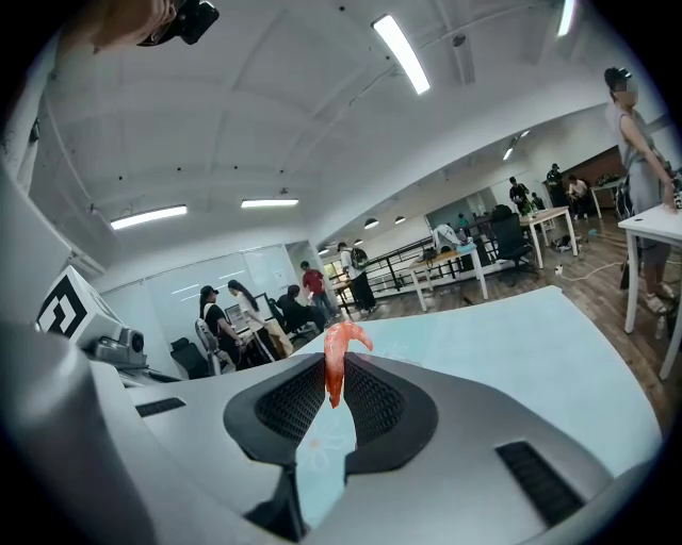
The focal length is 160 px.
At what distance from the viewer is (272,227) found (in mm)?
3803

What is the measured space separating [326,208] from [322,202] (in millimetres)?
199

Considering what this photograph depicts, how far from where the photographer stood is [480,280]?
6.934ft

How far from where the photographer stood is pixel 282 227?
3.987 metres

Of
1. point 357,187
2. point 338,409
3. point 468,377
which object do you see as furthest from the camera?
point 357,187

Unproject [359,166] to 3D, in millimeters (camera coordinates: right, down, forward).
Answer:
(414, -2286, 3113)

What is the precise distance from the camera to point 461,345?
380mm

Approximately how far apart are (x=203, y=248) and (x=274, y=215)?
1899 millimetres

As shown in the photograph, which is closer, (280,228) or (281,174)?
(281,174)

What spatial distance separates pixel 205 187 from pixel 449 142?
175.33 inches

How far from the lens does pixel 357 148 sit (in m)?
2.977

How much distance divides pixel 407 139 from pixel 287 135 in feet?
7.165

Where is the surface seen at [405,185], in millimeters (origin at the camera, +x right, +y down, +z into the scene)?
(1228, -1636, 2717)

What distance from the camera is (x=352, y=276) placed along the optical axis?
2.967 meters

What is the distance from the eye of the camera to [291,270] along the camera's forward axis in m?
3.880

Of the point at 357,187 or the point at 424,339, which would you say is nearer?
the point at 424,339

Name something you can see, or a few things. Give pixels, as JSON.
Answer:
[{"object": "shrimp", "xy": [338, 367]}]

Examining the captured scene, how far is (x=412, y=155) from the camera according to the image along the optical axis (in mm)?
2451
